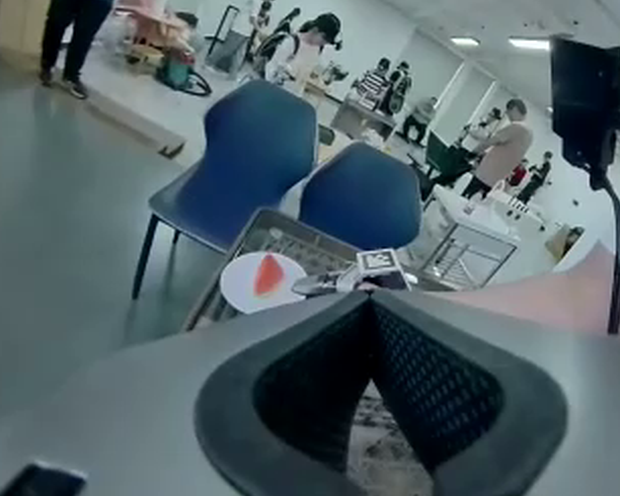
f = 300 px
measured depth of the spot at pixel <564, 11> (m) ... 1.76
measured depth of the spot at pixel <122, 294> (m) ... 1.21
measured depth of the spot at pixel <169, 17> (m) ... 2.94
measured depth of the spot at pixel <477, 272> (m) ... 2.47
